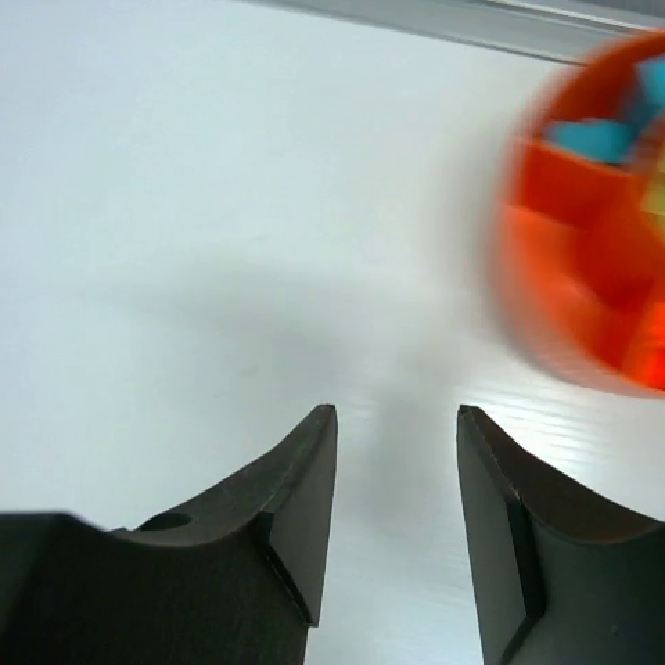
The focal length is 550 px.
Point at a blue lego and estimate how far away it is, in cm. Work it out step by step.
Position in the image: (595, 139)
Endpoints: (546, 129), (629, 146)
Span in pixels = sqrt((629 - 546)**2 + (146 - 129)**2) = 85 px
True span ~ 3.7 cm
Depth = focal length * true span / span in pixels = 550 * 3.7 / 85 = 23.9 cm
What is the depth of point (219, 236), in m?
0.306
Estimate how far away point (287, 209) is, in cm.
30.7
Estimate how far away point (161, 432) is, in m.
0.296
